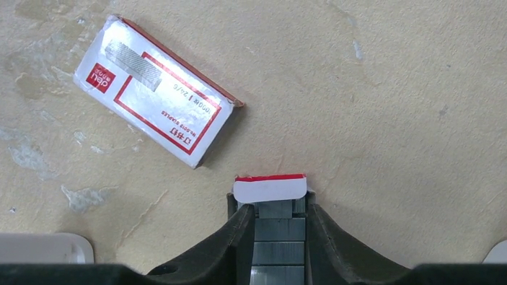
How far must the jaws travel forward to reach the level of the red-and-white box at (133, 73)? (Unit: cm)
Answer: 4.3
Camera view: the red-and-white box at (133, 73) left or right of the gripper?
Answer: left
